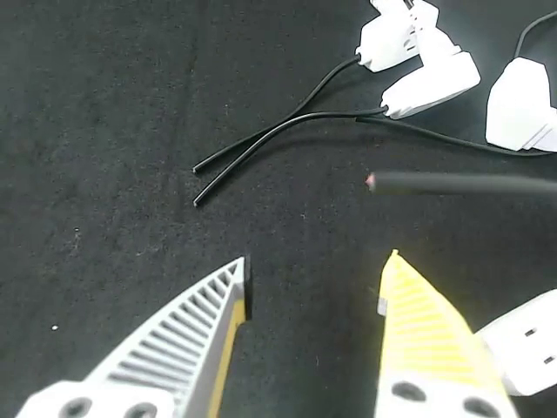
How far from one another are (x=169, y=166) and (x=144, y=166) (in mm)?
14

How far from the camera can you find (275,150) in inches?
9.26

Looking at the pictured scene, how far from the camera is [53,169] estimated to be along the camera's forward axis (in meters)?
0.231

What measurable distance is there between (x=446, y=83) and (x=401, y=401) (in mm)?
200

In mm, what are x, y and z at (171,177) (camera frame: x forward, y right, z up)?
(228, -56, 16)

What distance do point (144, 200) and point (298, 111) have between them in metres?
0.108

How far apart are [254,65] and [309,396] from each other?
0.663 ft

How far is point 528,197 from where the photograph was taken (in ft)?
0.716

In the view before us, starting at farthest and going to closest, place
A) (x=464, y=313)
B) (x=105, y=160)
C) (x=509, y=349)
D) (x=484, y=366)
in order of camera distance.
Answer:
(x=105, y=160), (x=464, y=313), (x=509, y=349), (x=484, y=366)

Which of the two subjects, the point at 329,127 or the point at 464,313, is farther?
the point at 329,127

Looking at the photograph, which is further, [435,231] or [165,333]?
[435,231]

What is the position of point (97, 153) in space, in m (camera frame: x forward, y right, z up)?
(0.236, -0.102, 0.030)

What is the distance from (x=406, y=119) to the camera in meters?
0.245

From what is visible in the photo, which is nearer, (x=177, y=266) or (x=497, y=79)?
(x=177, y=266)

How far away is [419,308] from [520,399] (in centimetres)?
11.7

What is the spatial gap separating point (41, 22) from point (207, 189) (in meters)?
0.196

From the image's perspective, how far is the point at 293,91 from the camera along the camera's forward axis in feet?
0.842

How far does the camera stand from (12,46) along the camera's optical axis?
280mm

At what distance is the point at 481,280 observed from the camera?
0.197 metres

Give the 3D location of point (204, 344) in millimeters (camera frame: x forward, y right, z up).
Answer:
(90, -15, -32)

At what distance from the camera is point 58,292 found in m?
0.198

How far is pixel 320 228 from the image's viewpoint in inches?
8.32

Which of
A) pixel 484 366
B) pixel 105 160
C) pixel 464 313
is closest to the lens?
pixel 484 366
